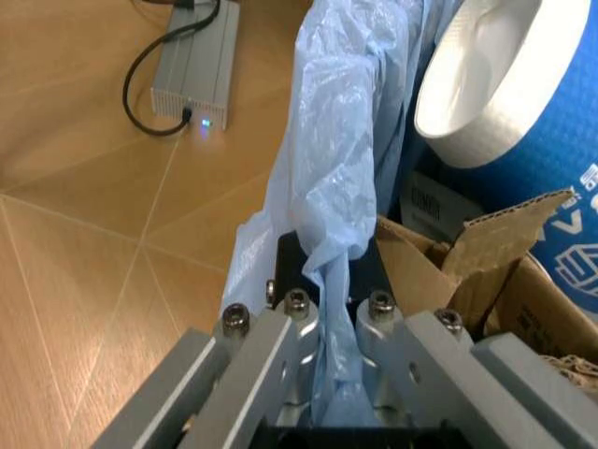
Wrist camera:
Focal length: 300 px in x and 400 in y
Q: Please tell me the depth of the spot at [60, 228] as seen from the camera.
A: 46.0 cm or so.
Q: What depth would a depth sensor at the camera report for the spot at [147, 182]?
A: Somewhere near 52.7 cm.
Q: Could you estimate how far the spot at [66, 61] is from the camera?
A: Somewhere near 57.0 cm.
